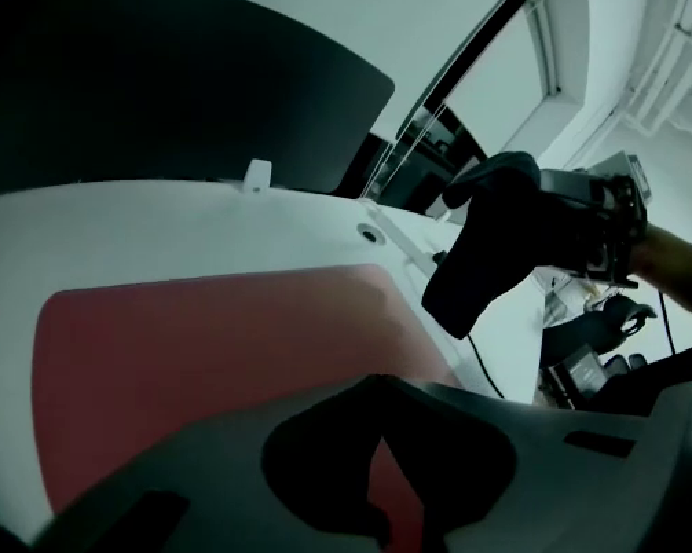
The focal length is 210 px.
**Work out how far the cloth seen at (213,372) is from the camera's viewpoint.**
The cloth seen at (213,372) sits about 0.149 m away.

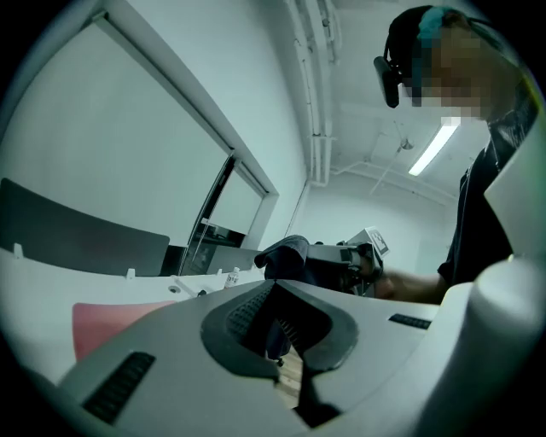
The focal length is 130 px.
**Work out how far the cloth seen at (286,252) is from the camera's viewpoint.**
The cloth seen at (286,252) sits about 0.182 m away.

